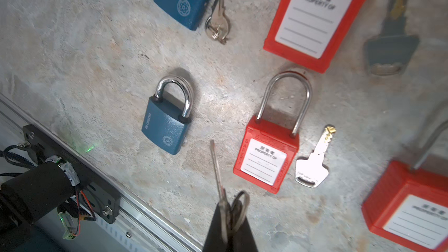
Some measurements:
<question>To push the silver key @ column 311, row 173 off the farther of the photo's left and right edges, which side of it do I poke, left or right?</question>
<answer>Right.</answer>
<question>If this photo were mirrored horizontally, which would appear on the left, the silver key @ column 311, row 173 or the red padlock @ column 420, row 208?</question>
<answer>The red padlock.</answer>
<question>Tapping the small blue padlock @ column 166, row 124 on its right side as the camera sees it: will that move the small blue padlock @ column 166, row 124 away from the polished shackle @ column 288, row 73?</question>
<answer>Yes.</answer>
<question>If the polished shackle were nudged slightly to the right in the image, would the gap between it and the red padlock @ column 420, row 208 in the photo shrink?</question>
<answer>Yes.</answer>
<question>In a Cartesian frame with y pointing up over the image, would subtracting the y of the red padlock @ column 420, row 208 from the y of the polished shackle give a negative or positive number?</question>
<answer>Positive.</answer>
